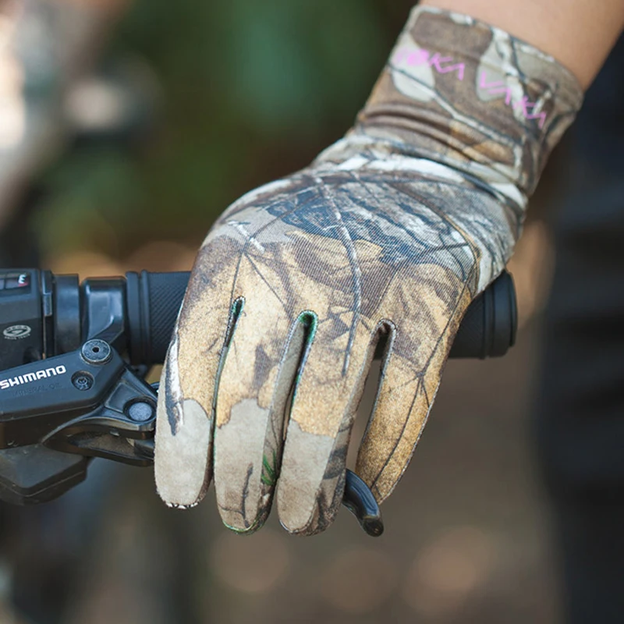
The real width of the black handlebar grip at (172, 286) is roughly 1.2 inches.
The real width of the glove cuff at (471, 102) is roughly 2.8 inches.
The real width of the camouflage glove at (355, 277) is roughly 3.2 inches.
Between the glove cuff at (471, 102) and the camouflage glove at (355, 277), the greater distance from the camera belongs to the glove cuff.
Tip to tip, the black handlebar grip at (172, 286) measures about 5.2 inches.
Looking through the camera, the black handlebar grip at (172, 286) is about 15.9 inches away.
